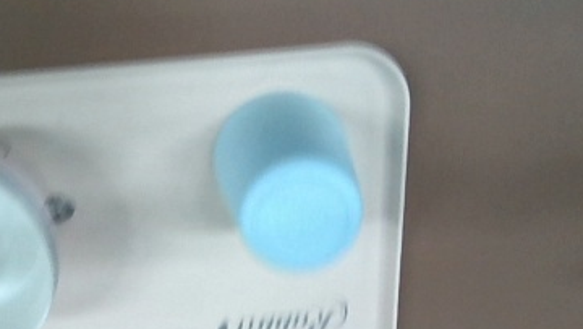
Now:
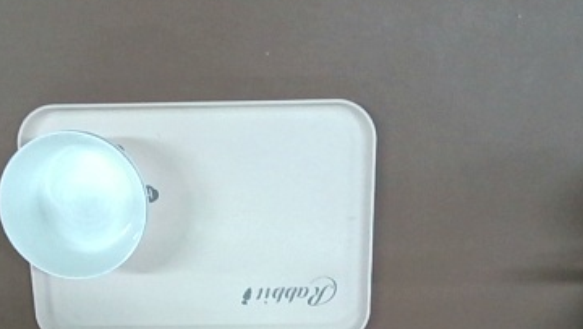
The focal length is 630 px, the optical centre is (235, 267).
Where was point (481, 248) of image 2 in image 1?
[552, 242]
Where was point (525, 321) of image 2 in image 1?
out of view
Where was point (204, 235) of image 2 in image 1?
[152, 259]
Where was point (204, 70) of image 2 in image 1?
[122, 5]
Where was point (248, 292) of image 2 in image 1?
[224, 325]
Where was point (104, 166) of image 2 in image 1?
out of view
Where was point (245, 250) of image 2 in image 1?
[214, 273]
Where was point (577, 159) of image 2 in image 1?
out of view
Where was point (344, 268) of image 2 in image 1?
[358, 284]
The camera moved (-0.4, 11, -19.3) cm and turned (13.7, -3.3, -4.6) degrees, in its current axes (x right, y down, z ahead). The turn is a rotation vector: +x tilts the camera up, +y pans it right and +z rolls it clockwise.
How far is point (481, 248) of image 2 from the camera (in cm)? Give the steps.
Same point in image 1: (552, 242)
Lens distortion: small
With the camera's turn undone = (552, 242) rotated by (-13.7, 3.3, 4.6) degrees = (602, 425)
Shift in y = 425 - 248 = 177 px
Pixels from centre = 425 - 267 = 158 px
Depth = (focal length * move down - pixels from centre * move ahead) / shift = (630 * 11 - 158 * (-19.3)) / 177 = (6930 - (-3049.4)) / 177 = 9979.4 / 177 = 56.4 cm
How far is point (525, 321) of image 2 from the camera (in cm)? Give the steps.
Same point in image 1: out of view, so can't triangulate
Depth by eye: about 58.3 cm
